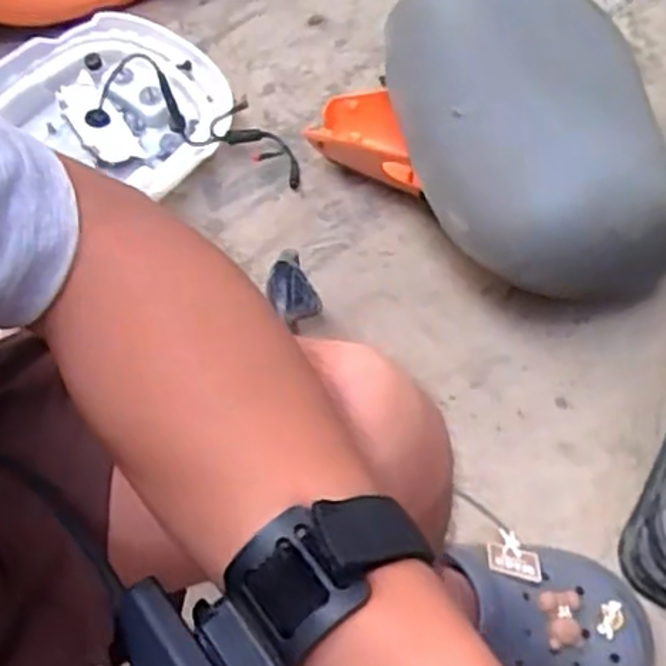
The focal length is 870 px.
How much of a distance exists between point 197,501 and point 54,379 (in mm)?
125

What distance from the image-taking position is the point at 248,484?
11.04 inches

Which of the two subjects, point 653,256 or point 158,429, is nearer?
point 158,429

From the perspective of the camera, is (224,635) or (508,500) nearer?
(224,635)

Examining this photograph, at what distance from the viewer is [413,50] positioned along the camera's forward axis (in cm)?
81.3

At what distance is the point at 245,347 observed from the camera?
29.4 cm

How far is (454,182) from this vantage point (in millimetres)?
774

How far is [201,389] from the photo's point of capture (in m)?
0.289

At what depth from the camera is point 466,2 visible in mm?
812

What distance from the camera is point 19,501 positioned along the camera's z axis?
1.149ft

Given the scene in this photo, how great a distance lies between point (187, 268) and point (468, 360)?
0.561m

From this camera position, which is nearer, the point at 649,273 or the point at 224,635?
the point at 224,635

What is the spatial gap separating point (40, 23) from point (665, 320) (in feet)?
2.442

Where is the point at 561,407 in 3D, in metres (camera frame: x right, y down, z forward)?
(0.216, 0.070, 0.839)

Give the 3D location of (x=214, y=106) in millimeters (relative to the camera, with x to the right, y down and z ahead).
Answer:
(-132, -252, 953)

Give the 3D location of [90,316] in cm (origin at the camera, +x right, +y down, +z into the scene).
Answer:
(-8.6, -0.6, 30.7)

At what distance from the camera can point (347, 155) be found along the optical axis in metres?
0.860

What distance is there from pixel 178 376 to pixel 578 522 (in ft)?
1.914

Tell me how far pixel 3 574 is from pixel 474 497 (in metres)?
0.505

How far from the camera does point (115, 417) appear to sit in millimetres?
301

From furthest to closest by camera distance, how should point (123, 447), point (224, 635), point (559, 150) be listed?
point (559, 150)
point (123, 447)
point (224, 635)

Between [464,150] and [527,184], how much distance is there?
0.208 feet

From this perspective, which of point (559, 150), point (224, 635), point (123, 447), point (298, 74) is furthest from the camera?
point (298, 74)
